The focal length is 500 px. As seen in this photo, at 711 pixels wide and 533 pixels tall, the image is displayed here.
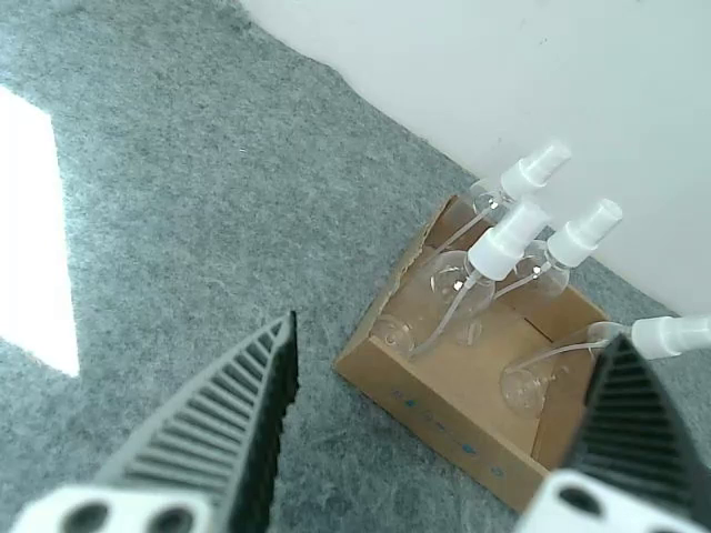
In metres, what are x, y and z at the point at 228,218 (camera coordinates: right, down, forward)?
(-0.088, -0.034, 0.353)

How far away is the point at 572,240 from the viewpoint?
29.8cm

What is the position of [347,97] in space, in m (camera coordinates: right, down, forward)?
(-0.006, -0.162, 0.480)

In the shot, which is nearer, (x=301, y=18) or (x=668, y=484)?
(x=668, y=484)

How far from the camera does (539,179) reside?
31.3cm

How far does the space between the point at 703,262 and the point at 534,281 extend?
294mm

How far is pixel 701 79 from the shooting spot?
395 millimetres

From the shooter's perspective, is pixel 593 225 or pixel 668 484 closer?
pixel 668 484

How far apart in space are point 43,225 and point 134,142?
8.9 centimetres

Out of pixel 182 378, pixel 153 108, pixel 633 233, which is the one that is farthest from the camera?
pixel 633 233

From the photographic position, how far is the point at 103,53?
1.235 feet

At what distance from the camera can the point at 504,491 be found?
0.33 meters

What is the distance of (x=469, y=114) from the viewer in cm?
47.8

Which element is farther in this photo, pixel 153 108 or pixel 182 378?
pixel 153 108

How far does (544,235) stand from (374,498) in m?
0.33

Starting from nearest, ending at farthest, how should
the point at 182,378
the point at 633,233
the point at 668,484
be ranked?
the point at 668,484 < the point at 182,378 < the point at 633,233

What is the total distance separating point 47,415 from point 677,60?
48.8 centimetres

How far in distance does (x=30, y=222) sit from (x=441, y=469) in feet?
0.96

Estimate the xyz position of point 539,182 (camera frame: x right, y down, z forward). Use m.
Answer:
(0.116, -0.052, 0.314)

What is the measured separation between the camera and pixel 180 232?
0.33 metres

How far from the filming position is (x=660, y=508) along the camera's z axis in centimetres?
7.0

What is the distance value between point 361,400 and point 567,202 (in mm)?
317

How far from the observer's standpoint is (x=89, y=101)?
0.35 metres
